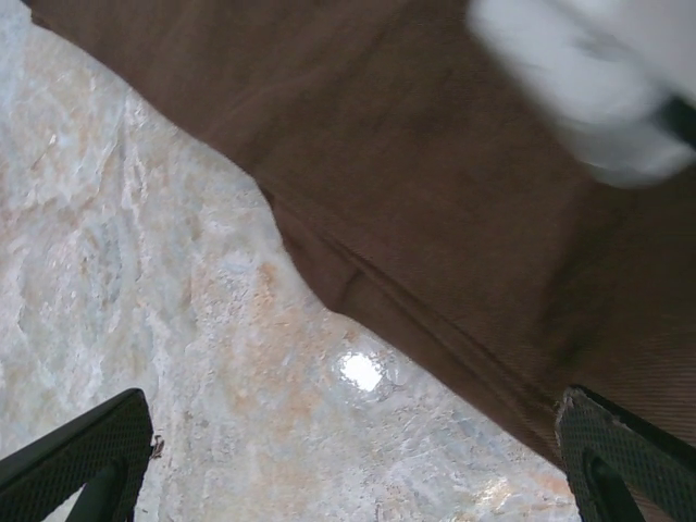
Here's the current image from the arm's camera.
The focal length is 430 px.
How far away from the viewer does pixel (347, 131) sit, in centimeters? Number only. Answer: 22.8
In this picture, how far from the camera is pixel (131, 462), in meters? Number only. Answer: 0.088
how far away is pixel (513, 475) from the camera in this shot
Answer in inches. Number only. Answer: 7.9
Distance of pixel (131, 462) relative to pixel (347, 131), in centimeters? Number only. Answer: 18.6
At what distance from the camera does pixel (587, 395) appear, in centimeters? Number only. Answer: 8.4
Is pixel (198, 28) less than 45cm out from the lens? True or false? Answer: true
